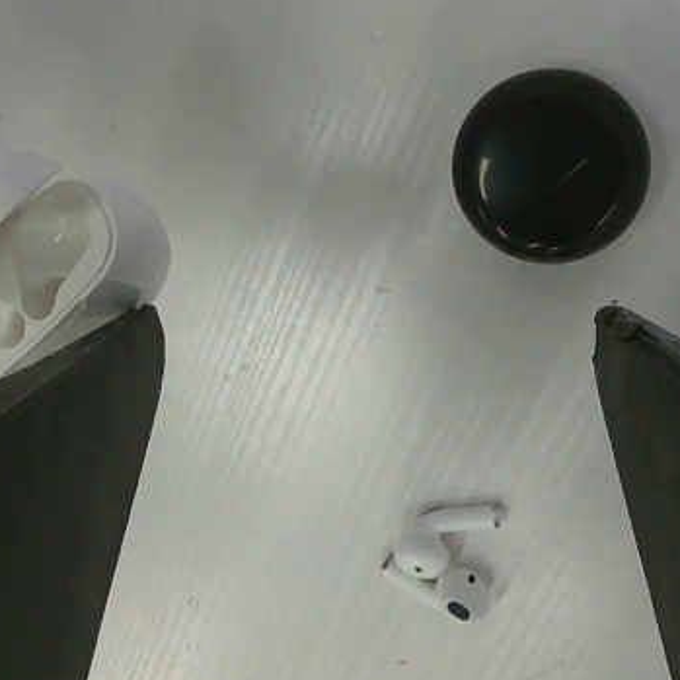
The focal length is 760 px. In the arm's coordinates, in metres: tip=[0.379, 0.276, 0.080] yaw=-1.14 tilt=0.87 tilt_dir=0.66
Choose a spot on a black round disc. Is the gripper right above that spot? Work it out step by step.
Black round disc: at (552, 151)
Going straight down, the gripper lands at: (441, 284)
Error right in the image ≈ 0.031 m
Error up in the image ≈ 0.035 m
Image right, in the arm's axes = (cos(yaw), sin(yaw)) = (cos(-1.14), sin(-1.14)) = (0.418, -0.909)
Image up, in the arm's axes = (-sin(yaw), cos(yaw)) = (0.909, 0.418)
Move = error right × image right + error up × image up = 0.031 × (0.418, -0.909) + 0.035 × (0.909, 0.418) = (0.045, -0.014) m
Goal = tip + move = (0.379, 0.276) + (0.045, -0.014) = (0.424, 0.262) m
Distance to move = √(0.045² + (-0.014)²) = 0.047 m
Lined up (within 0.02 m)? 0.047 ≥ 0.02, so no
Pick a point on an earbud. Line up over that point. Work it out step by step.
Earbud: at (421, 556)
Going straight down, the gripper lands at: (441, 284)
Error right in the image ≈ -0.006 m
Error up in the image ≈ -0.080 m
Image right, in the arm's axes = (cos(yaw), sin(yaw)) = (cos(-1.14), sin(-1.14)) = (0.418, -0.909)
Image up, in the arm's axes = (-sin(yaw), cos(yaw)) = (0.909, 0.418)
Move = error right × image right + error up × image up = -0.006 × (0.418, -0.909) + (-0.080) × (0.909, 0.418) = (-0.075, -0.028) m
Goal = tip + move = (0.379, 0.276) + (-0.075, -0.028) = (0.304, 0.248) m
Distance to move = √((-0.075)² + (-0.028)²) = 0.080 m
Lined up to begin with (within 0.02 m)? 0.080 ≥ 0.02, so no
